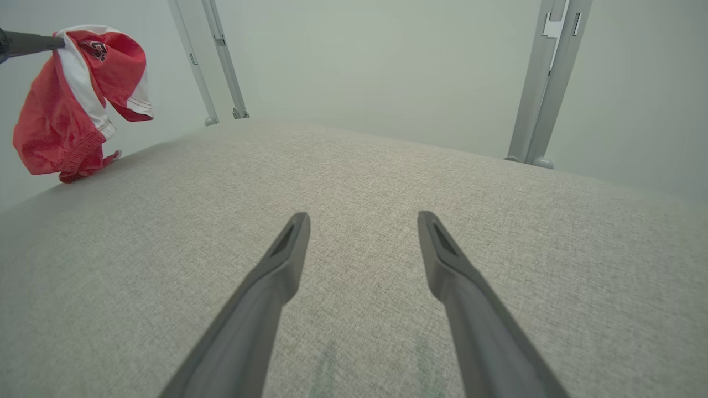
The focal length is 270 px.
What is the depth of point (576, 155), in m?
0.526
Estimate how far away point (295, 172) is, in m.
0.313
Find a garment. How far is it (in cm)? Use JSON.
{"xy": [67, 116], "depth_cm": 32.7}
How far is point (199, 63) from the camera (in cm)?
95.9
